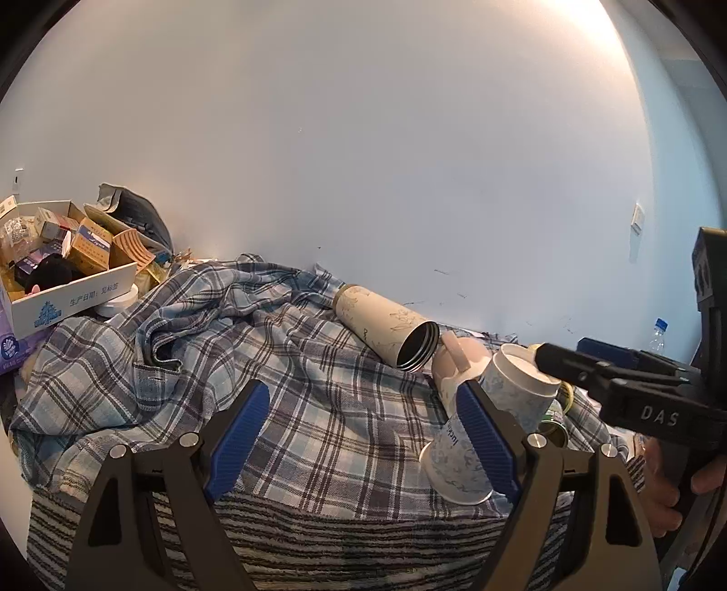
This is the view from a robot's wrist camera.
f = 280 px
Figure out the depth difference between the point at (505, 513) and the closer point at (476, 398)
approximately 9.2 centimeters
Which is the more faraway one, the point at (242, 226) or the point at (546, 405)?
the point at (242, 226)
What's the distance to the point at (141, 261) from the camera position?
approximately 33.3 centimeters
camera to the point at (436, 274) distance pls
approximately 58.4 centimeters
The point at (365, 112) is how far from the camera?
approximately 43.5 centimeters
